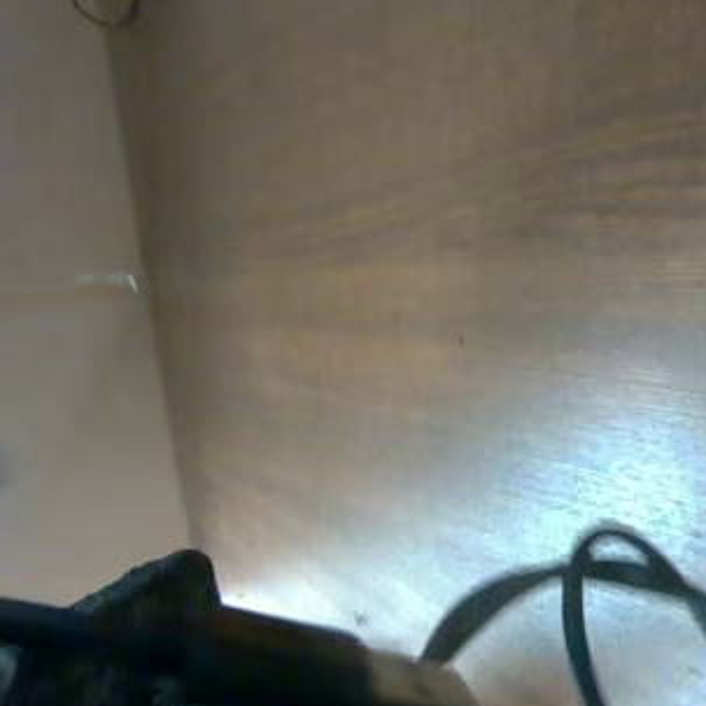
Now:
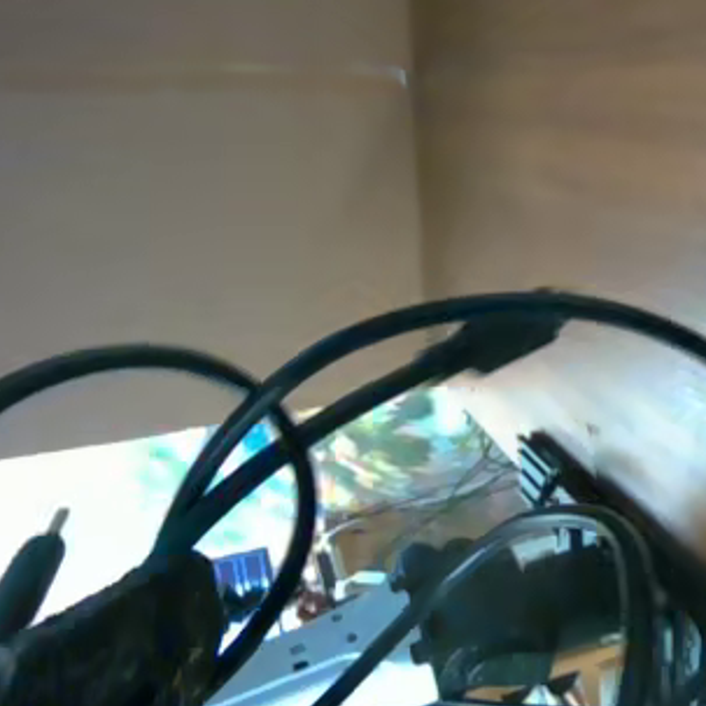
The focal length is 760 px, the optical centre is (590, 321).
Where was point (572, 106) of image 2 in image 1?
[294, 303]
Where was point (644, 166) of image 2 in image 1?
[364, 356]
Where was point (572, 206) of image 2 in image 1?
[308, 398]
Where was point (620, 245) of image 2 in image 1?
[356, 432]
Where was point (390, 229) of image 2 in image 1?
[131, 438]
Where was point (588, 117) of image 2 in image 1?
[310, 314]
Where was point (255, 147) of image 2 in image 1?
out of view
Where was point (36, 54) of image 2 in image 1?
out of view
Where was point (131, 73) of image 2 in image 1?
out of view
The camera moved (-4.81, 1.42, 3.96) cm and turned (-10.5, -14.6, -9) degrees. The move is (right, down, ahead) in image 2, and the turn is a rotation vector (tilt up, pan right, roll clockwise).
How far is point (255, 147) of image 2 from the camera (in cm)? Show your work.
Match in image 1: out of view, so can't triangulate
Estimated depth ≈ 84.8 cm
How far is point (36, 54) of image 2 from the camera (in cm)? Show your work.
Match in image 1: out of view, so can't triangulate
Estimated depth ≈ 73.0 cm
